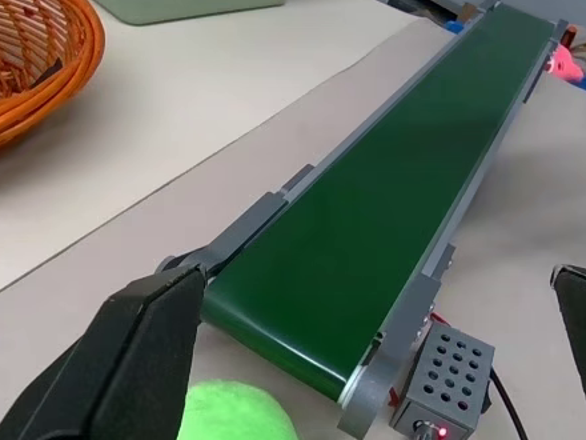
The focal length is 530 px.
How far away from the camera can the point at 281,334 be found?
22.7 centimetres

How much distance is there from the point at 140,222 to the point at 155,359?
29.3 cm

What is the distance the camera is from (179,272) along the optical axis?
0.09 metres

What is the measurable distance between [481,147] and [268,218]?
190 millimetres

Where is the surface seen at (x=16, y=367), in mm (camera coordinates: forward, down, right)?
(262, 72, -135)

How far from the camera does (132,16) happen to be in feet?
1.85

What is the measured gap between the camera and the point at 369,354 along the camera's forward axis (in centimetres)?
22.6

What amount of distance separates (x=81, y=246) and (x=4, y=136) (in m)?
0.08

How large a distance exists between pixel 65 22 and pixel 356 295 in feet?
1.09

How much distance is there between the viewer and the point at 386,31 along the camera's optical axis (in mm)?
718

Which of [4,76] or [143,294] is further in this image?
[4,76]

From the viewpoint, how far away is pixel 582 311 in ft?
0.29

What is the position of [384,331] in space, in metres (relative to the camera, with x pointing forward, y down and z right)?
(0.236, 0.051, 0.042)

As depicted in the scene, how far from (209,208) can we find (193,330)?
288mm

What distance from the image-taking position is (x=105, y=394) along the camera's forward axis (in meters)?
0.06

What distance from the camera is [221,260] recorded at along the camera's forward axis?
25.0 centimetres

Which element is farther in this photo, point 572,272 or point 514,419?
point 514,419

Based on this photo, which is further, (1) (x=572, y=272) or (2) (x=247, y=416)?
(2) (x=247, y=416)

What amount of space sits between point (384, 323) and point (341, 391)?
0.04 meters

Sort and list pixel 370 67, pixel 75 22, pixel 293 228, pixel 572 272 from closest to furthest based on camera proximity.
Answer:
pixel 572 272 → pixel 293 228 → pixel 75 22 → pixel 370 67

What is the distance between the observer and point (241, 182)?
410mm

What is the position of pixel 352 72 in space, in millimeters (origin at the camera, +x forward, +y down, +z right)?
(596, -165, 67)

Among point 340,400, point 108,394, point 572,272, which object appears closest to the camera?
point 108,394
